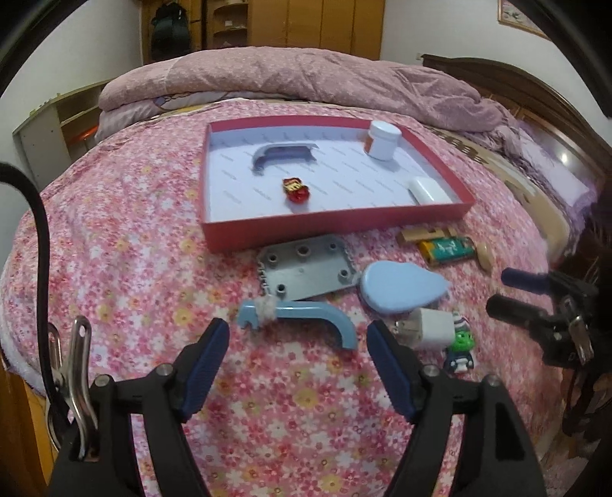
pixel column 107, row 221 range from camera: 15.7 cm
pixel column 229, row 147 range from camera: 24.8 cm
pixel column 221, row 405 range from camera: 11.3 cm
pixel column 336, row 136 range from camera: 28.7 cm
